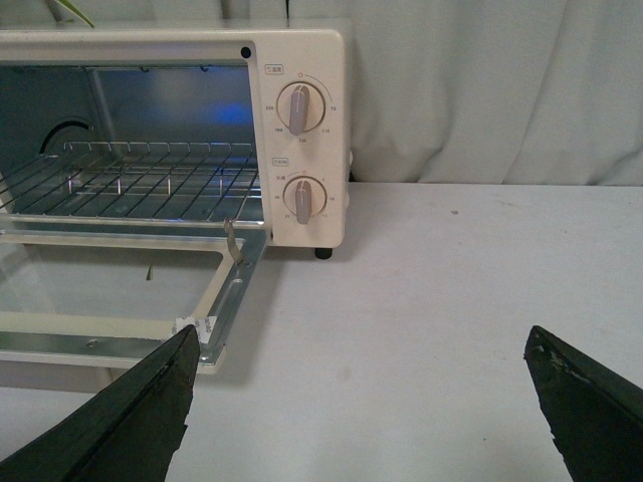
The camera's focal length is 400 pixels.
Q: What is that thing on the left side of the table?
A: A toaster oven with its door open
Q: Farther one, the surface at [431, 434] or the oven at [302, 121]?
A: the oven at [302, 121]
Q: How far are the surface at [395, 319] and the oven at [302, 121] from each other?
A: 17.4 centimetres
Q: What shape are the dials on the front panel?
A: Round, with a raised bar grip
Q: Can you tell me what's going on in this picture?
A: A cream-colored toaster oven with its door hanging open sits on a white surface in front of a pale curtain, with two dark gripper fingers at the bottom edges.
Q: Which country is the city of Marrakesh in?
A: Marrakesh is in Morocco.
